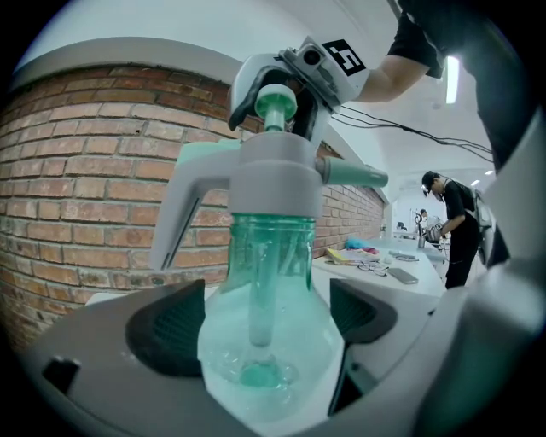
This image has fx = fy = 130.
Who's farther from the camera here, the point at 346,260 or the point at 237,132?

point at 346,260

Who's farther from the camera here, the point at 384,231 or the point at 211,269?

point at 384,231

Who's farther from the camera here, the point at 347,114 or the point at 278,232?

point at 347,114

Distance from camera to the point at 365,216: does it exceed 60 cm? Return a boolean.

true

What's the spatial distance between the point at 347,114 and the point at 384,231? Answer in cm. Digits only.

193.7

